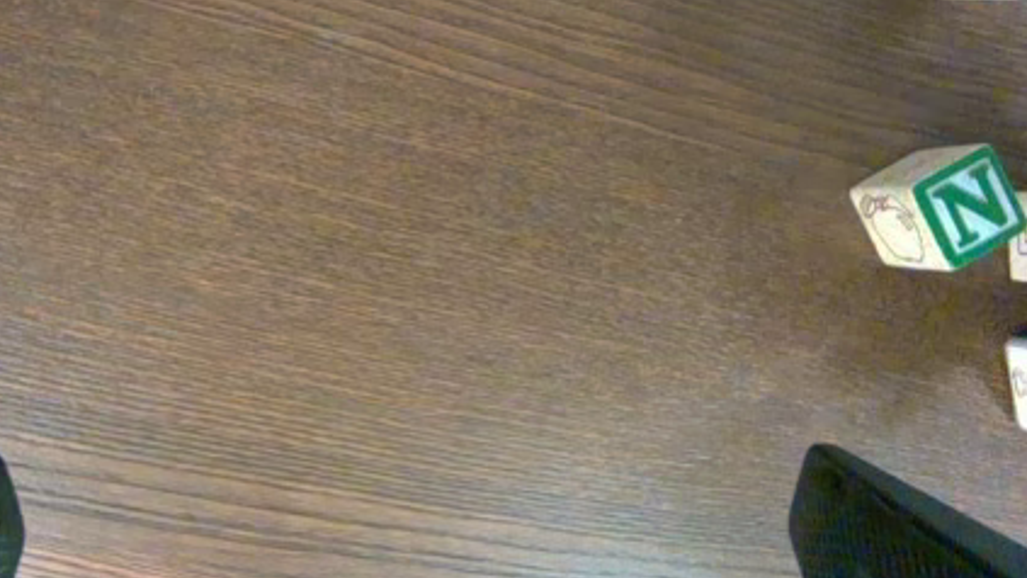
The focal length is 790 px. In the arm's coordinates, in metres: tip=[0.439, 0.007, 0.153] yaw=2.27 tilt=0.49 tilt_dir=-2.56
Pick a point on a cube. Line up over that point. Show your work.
Cube: pixel (935, 205)
Where the gripper would land: (379, 336)
Gap right in the picture ≈ 0.167 m
Gap up in the picture ≈ 0.044 m
Picture right, in the arm's axes = (cos(yaw), sin(yaw)) = (cos(2.27), sin(2.27)) = (-0.644, 0.765)
Picture up, in the arm's axes = (-sin(yaw), cos(yaw)) = (-0.765, -0.644)
Move = gap right · picture right + gap up · picture up = 0.167 · (-0.644, 0.765) + 0.044 · (-0.765, -0.644) = (-0.141, 0.099) m
Target = tip + move = (0.439, 0.007) + (-0.141, 0.099) = (0.298, 0.106) m
Length of the move = √((-0.141)² + 0.099²) = 0.172 m
Lined up before the move (within 0.02 m)? 0.172 ≥ 0.02, so no
